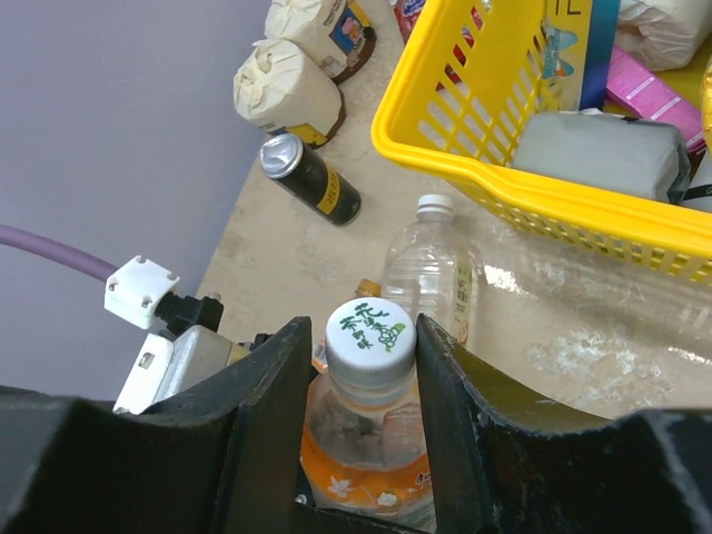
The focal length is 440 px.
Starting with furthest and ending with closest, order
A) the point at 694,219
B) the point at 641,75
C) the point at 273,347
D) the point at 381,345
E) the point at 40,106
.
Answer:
the point at 40,106 > the point at 641,75 > the point at 694,219 > the point at 381,345 > the point at 273,347

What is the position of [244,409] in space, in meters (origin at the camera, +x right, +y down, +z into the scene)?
(-0.020, 0.023, 0.072)

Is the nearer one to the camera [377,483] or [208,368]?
[208,368]

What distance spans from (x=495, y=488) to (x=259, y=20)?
2.499ft

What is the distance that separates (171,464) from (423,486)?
139 millimetres

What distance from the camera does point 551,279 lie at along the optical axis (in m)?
0.446

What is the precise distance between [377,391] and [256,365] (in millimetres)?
48

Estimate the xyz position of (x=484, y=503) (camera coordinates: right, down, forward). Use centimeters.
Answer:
(1.8, 3.5, 6.6)

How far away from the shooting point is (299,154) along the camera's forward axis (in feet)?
1.529

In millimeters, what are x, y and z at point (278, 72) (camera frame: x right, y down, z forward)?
(-110, -257, 557)

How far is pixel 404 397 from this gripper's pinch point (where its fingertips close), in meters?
0.028

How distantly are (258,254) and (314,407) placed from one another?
0.525 meters

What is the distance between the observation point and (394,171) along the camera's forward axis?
0.573 m

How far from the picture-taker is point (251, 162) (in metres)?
0.734

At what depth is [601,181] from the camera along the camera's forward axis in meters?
0.334

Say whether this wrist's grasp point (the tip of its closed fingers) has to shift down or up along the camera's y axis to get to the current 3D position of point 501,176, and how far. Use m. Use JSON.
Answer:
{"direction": "up", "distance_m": 0.072}

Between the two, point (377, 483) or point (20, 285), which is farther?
point (20, 285)

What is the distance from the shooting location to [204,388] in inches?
3.38

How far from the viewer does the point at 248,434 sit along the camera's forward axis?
0.223 feet

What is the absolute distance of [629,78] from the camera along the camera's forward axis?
0.401 m

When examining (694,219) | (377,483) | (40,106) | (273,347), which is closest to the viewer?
(273,347)

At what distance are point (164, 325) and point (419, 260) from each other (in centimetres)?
31.3

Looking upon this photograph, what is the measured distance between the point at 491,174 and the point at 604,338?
25.4cm

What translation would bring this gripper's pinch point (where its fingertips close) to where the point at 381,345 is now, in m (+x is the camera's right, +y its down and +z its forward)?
(0.006, 0.004, -0.016)

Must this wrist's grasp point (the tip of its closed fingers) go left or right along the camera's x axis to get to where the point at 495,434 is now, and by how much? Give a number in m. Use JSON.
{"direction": "right", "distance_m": 0.017}

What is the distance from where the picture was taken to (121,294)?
15.1 cm

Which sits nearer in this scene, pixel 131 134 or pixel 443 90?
pixel 443 90
